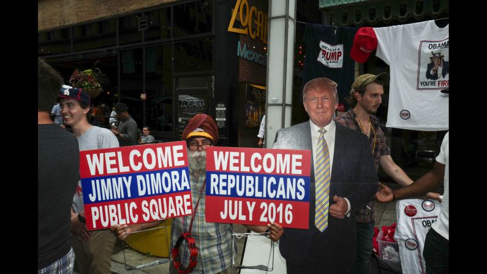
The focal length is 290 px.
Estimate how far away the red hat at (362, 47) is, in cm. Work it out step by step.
Endpoints: (369, 26), (360, 62)
Real size ≈ 40.3 cm
Apparent size = sqrt((369 - 360)^2 + (62 - 26)^2) = 37 px
Depth = focal length * real size / apparent size = 290 * 40.3 / 37 = 315.9 cm
